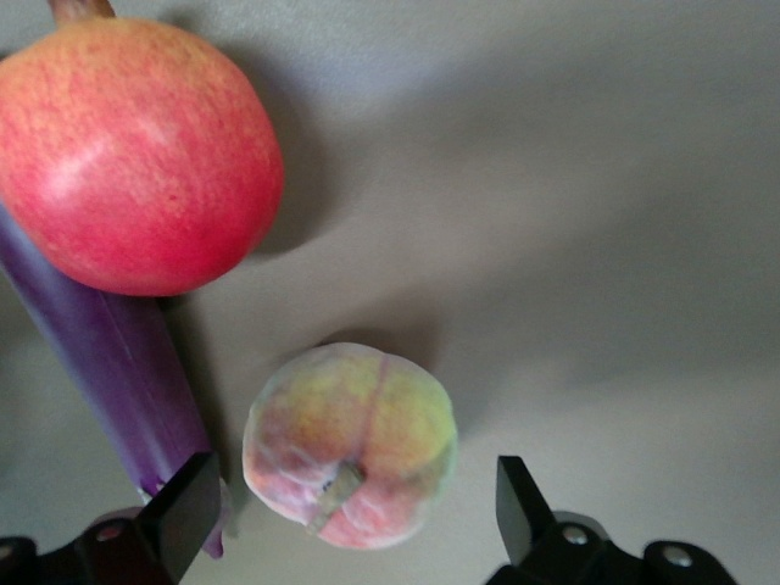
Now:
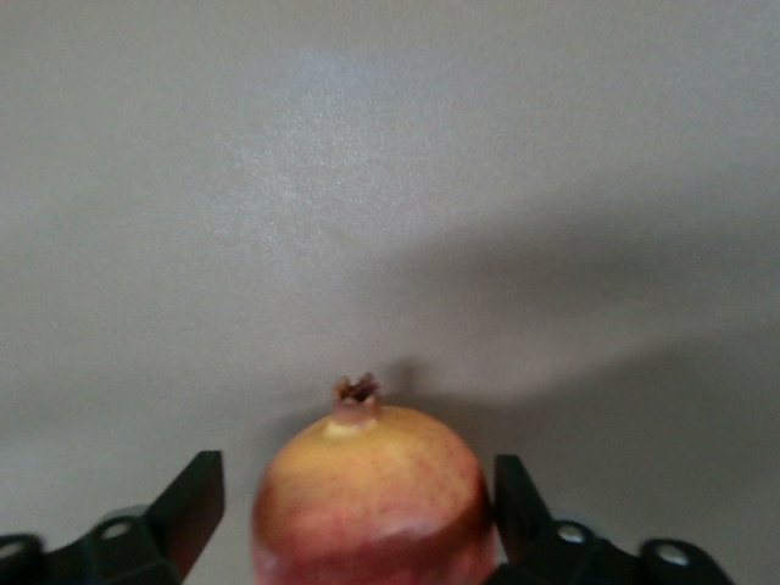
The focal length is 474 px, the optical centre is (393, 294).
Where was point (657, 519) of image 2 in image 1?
[448, 164]
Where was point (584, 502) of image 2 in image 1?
[377, 160]
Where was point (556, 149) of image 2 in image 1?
out of view
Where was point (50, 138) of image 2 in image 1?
out of view
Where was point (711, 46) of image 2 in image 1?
out of view
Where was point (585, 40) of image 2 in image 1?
out of view
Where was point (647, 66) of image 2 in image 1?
out of view
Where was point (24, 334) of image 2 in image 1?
out of view
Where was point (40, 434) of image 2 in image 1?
out of view
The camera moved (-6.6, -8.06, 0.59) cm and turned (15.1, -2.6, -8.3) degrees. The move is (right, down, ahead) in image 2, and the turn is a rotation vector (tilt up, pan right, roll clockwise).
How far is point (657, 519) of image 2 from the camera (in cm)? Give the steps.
In image 1: (448, 164)
Lens distortion: small
With the camera's turn undone = (448, 164) rotated by (-15.1, 2.6, 8.3) degrees = (477, 302)
Disparity in y = 302 - 519 = -217 px
Pixels from centre = 302 - 294 = 8 px
Depth = (focal length * move down - pixels from centre * move ahead) / disparity = (474 * (-8.06) - 8 * 0.59) / (-217) = (-3820.44 - 4.72) / (-217) = -3825.16 / (-217) = 17.6 cm
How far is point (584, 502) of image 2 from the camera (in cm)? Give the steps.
In image 1: (377, 160)
Lens distortion: small
With the camera's turn undone = (377, 160) rotated by (-15.1, 2.6, 8.3) degrees = (409, 289)
Disparity in y = 289 - 502 = -213 px
Pixels from centre = 289 - 294 = -5 px
Depth = (focal length * move down - pixels from centre * move ahead) / disparity = (474 * (-8.06) - (-5) * 0.59) / (-213) = (-3820.44 - (-2.95)) / (-213) = -3817.49 / (-213) = 17.9 cm
